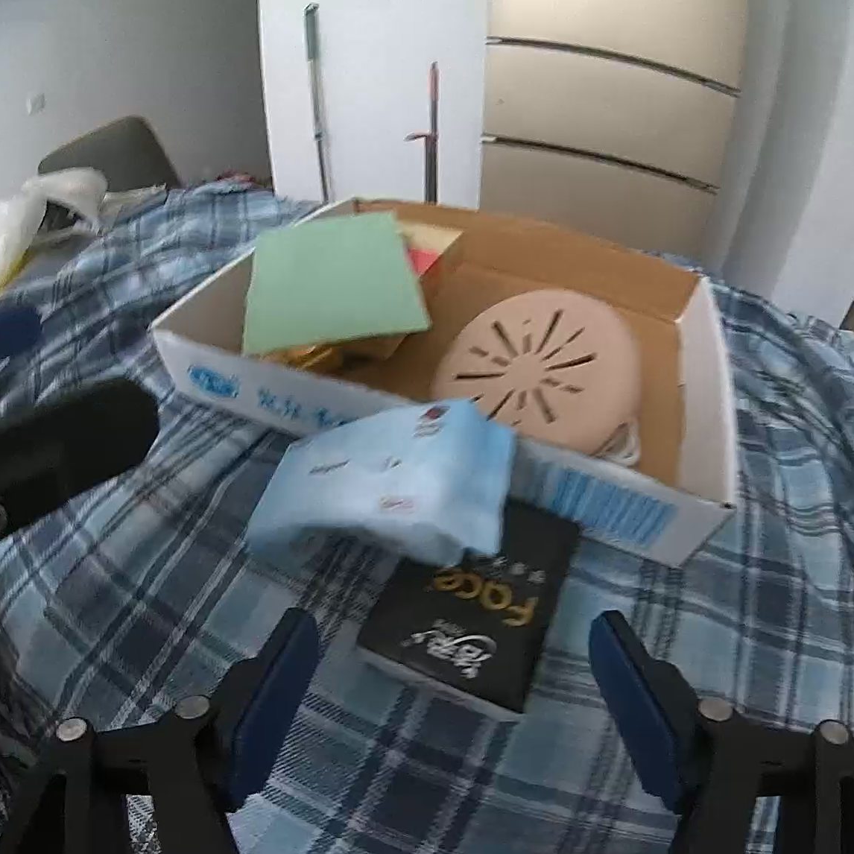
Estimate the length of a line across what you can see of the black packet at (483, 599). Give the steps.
Real size ≈ 4.6 cm
Edges: (396, 565), (550, 625)
Size in pixels = √((550 - 396)² + (625 - 565)²) = 165 px
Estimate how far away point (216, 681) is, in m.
0.122
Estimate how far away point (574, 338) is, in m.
0.154
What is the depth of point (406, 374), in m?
0.207
